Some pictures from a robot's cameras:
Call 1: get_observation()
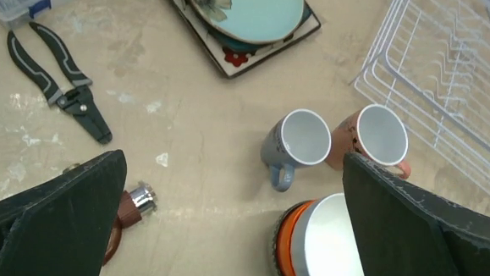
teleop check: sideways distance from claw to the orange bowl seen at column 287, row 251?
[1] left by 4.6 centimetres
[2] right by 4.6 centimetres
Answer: 2
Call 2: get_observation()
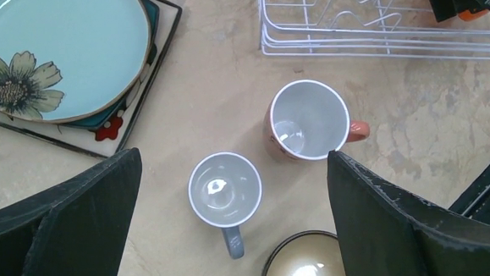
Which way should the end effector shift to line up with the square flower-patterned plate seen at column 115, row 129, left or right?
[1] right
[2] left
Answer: 2
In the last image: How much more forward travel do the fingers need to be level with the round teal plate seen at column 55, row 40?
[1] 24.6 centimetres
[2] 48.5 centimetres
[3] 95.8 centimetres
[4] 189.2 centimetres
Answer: 1
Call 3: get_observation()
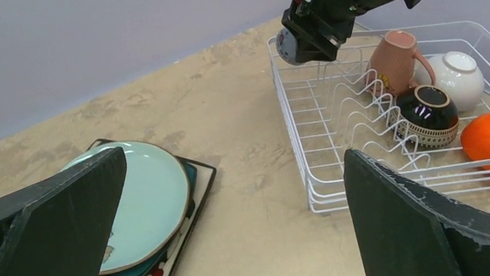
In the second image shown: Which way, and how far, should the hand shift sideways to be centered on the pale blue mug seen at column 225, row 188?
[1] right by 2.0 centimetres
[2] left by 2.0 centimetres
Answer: 2
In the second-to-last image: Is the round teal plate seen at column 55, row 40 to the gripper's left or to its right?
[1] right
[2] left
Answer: 2
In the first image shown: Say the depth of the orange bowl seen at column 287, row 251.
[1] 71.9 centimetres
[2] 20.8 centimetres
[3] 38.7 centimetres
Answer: 3
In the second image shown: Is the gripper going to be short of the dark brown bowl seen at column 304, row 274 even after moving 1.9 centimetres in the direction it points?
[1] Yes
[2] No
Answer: 1
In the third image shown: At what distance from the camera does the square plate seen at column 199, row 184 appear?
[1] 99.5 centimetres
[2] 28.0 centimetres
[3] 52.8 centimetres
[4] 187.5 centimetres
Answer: 3
